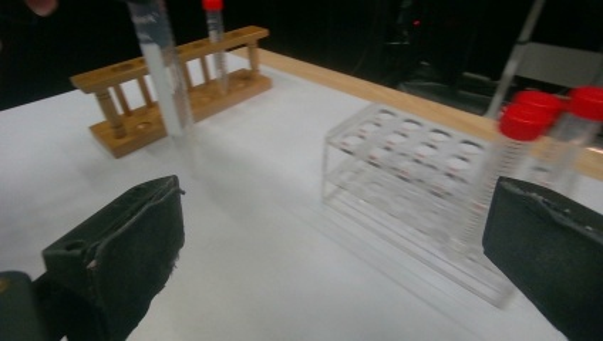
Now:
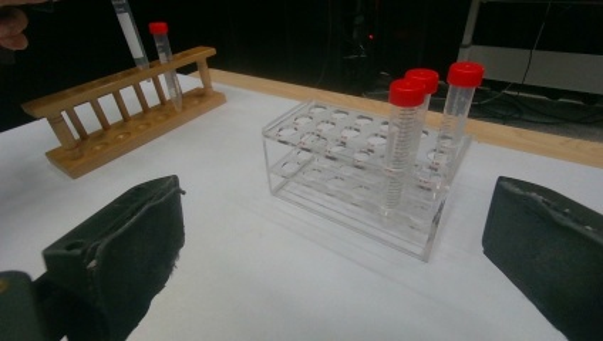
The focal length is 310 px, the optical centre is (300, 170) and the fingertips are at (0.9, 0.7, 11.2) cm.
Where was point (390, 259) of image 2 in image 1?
[455, 297]
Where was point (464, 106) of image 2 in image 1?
[577, 137]
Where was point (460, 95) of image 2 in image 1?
[576, 126]
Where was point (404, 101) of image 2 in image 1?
[517, 133]
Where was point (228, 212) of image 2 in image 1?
[275, 217]
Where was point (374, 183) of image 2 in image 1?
[446, 209]
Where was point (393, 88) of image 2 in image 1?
[506, 115]
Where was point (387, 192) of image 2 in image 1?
[465, 226]
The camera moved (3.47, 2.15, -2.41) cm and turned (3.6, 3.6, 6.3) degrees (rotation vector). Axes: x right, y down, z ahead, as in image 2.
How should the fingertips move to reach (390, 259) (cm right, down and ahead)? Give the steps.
Same point in image 1: (455, 297)
Lens distortion: small
Corrected for the turn = (455, 297) rotated by (-3.6, -3.6, -6.3) degrees = (449, 299)
Disparity in x = 449 − 390 = 59 px
Pixels from centre = 449 − 300 = 149 px
Depth = (focal length × move right − pixels from centre × move ahead) ÷ disparity = (310 × 3.47 − 149 × (-2.41)) ÷ 59 = (1075.7 − (-359.09)) ÷ 59 = 1434.79 ÷ 59 = 24.3 cm
Right of the camera = (x − centre x) × depth ÷ focal length = (390 − 300) × 24.3 ÷ 310 = 7.1 cm
Down from the camera = (y − centre y) × depth ÷ focal length = (259 − 170) × 24.3 ÷ 310 = 7.0 cm
Offset = (right, down, depth) − fingertips = (7.1, 7.0, 24.3) − (0.9, 0.7, 11.2) = (6.2, 6.3, 13.1) cm
If I closed now, would that point be between the fingertips? no
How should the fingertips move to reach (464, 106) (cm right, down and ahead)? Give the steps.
Same point in image 1: (577, 137)
Lens distortion: small
Corrected for the turn = (577, 137) rotated by (-3.6, -3.6, -6.3) degrees = (538, 130)
Disparity in x = 538 − 464 = 74 px
Pixels from centre = 538 − 300 = 238 px
Depth = (focal length × move right − pixels from centre × move ahead) ÷ disparity = (310 × 3.47 − 238 × (-2.41)) ÷ 74 = (1075.7 − (-573.58)) ÷ 74 = 1649.28 ÷ 74 = 22.3 cm
Right of the camera = (x − centre x) × depth ÷ focal length = (464 − 300) × 22.3 ÷ 310 = 11.8 cm
Down from the camera = (y − centre y) × depth ÷ focal length = (106 − 170) × 22.3 ÷ 310 = -4.6 cm
Offset = (right, down, depth) − fingertips = (11.8, -4.6, 22.3) − (0.9, 0.7, 11.2) = (10.9, -5.3, 11.1) cm
If I closed now, would that point be between the fingertips? no
